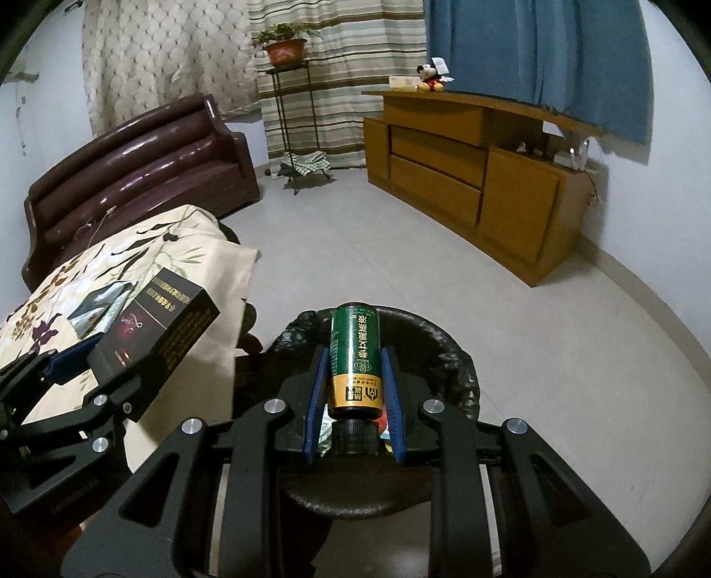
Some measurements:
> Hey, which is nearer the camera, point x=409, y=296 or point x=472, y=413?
point x=472, y=413
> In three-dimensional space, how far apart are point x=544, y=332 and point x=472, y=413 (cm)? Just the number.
83.5
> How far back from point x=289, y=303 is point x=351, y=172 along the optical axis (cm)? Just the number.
103.7
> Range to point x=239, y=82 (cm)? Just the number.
166.1
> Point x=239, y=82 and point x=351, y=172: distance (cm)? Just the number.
129.3
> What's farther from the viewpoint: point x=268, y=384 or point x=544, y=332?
point x=544, y=332
